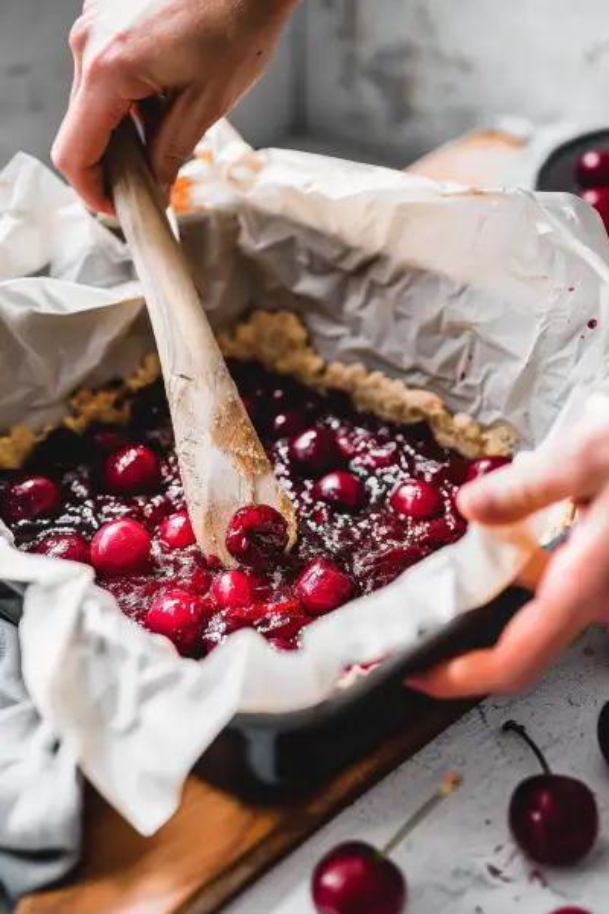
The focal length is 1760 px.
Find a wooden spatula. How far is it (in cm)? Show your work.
Position in the image: (191, 363)
Opposite edges: (117, 128), (233, 564)
Span in pixels = √((233 - 117)² + (564 - 128)²) = 451 px
True span ≈ 17.5 cm
Depth = focal length · true span / span in pixels = 1760 · 17.5 / 451 = 68.3 cm
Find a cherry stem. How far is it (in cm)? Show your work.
Position in the image: (422, 812)
Opposite edges: (381, 855), (459, 774)
Span in pixels = √((459 - 381)² + (855 - 774)²) = 112 px
True span ≈ 3.4 cm
Depth = focal length · true span / span in pixels = 1760 · 3.4 / 112 = 53.4 cm
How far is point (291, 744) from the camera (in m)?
0.551
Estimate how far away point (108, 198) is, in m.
0.711
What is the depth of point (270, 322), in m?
0.807
